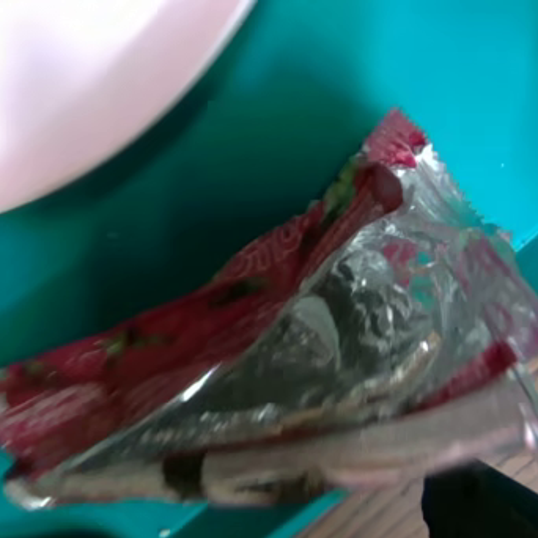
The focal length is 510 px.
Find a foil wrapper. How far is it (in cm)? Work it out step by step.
Pixel: (370, 316)
Endpoints: (131, 496), (514, 254)
Span in pixels = √((514 - 131)² + (496 - 254)²) = 453 px
Physical span ≈ 8.7 cm
Depth = focal length · physical span / span in pixels = 510 · 8.7 / 453 = 9.8 cm
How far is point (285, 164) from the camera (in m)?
0.121
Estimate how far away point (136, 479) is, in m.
0.105
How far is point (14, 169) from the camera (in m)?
0.110
